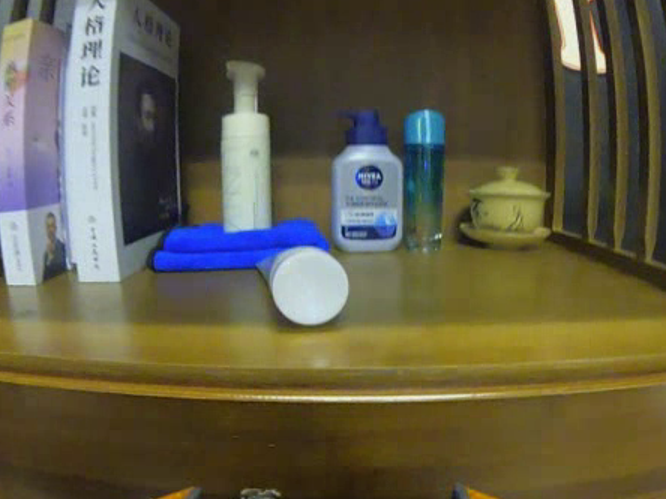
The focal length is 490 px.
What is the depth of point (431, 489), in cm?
18.9
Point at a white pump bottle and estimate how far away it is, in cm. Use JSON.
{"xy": [242, 126], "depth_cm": 38.9}
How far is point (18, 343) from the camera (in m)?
0.205
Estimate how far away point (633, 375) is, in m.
0.181
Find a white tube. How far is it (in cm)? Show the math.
Pixel: (308, 283)
Opposite edges: (273, 299), (342, 270)
Span in the image = √((342 − 273)² + (299 − 270)²) = 75 px
Actual span ≈ 3.6 cm
Depth = focal length × actual span / span in the image = 490 × 3.6 / 75 = 23.5 cm
